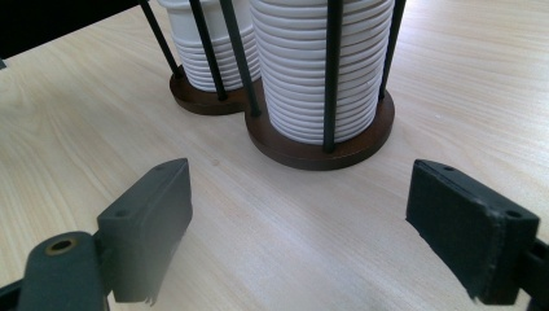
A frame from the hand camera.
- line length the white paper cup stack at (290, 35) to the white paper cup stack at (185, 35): 108 mm.
